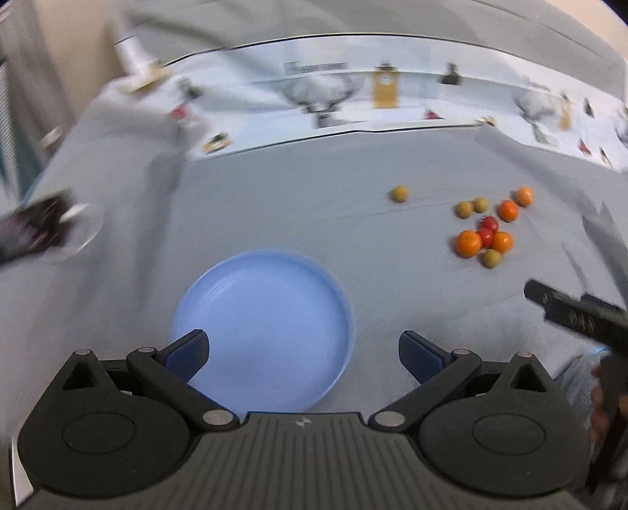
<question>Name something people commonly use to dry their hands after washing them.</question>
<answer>A towel</answer>
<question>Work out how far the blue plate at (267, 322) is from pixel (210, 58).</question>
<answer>21.4in.</answer>
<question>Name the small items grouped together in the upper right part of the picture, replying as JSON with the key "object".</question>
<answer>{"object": "small round fruits or balls"}</answer>
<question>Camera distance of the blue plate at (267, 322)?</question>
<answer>13.0in.</answer>
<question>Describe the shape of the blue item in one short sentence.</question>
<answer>The blue item is round.</answer>
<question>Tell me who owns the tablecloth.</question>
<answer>I can't tell who owns the tablecloth from a photo.</answer>
